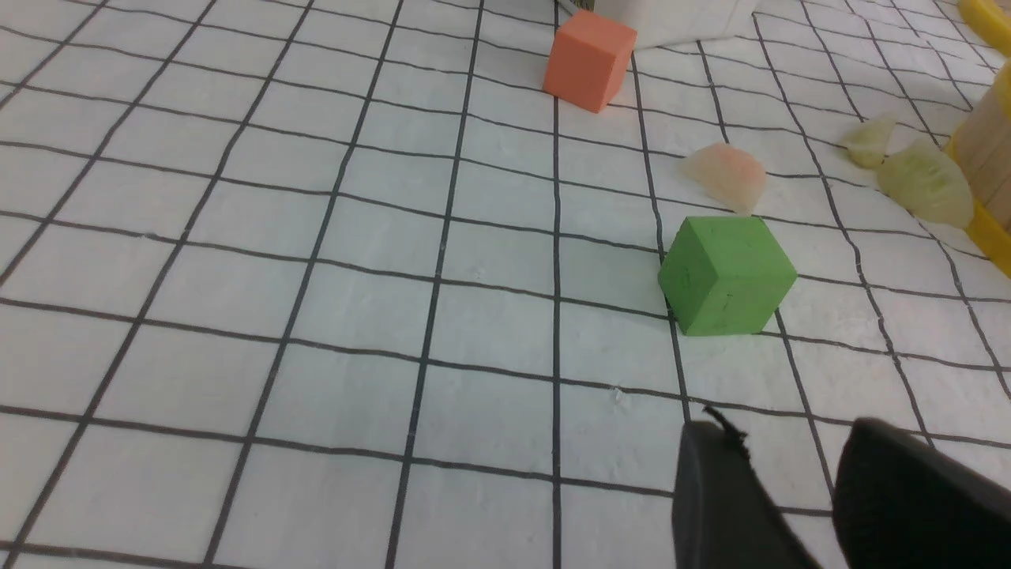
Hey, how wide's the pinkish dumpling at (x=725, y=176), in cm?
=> 2.8 cm.
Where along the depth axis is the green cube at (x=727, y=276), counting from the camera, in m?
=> 0.266 m.
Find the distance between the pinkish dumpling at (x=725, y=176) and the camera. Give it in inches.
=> 14.4 in.
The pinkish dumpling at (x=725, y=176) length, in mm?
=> 42 mm.
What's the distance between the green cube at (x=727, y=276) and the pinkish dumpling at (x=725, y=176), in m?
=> 0.117 m.
